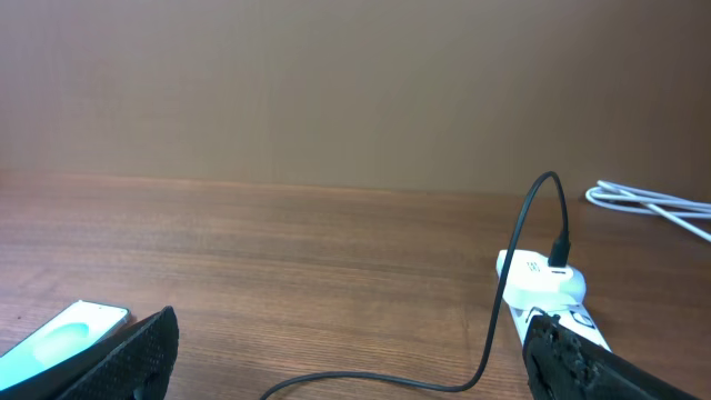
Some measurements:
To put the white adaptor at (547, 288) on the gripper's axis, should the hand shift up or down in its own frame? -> down
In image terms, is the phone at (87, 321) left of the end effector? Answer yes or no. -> Yes.
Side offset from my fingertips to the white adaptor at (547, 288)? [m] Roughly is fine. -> right 0.17
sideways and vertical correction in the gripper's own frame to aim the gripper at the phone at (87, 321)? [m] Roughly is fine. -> left 0.25 and down 0.17
